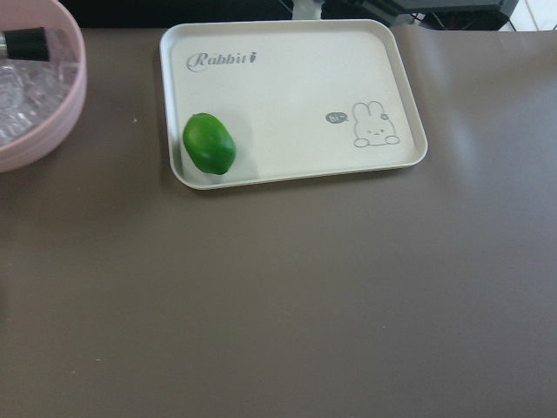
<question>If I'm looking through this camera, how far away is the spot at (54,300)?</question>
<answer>About 381 mm.</answer>
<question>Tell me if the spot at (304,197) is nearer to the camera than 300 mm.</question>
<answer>Nope.</answer>
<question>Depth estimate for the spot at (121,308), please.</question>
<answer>About 388 mm.</answer>
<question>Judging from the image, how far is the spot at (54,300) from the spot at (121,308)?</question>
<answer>About 62 mm.</answer>
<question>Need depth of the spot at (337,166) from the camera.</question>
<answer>About 477 mm.</answer>
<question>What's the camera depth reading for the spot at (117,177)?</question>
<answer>About 430 mm.</answer>
